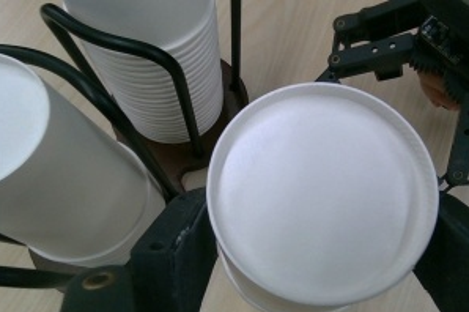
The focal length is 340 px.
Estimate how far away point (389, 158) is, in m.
0.083
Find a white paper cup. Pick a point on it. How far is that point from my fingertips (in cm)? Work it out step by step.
Where the fingertips would meet: at (308, 212), depth ≈ 11.4 cm
White paper cup: at (48, 183), depth ≈ 12.3 cm
Forward = object depth - fingertip depth = 12.3 - 11.4 = 0.9 cm
Right of the fingertips ≈ -9.3 cm
Down from the fingertips ≈ -1.0 cm
Total distance = sqrt(forward^2 + right^2 + down^2) = sqrt(0.9^2 + (-9.3)^2 + (-1.0)^2) = 9.4 cm
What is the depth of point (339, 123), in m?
0.086
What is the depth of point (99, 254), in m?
0.187
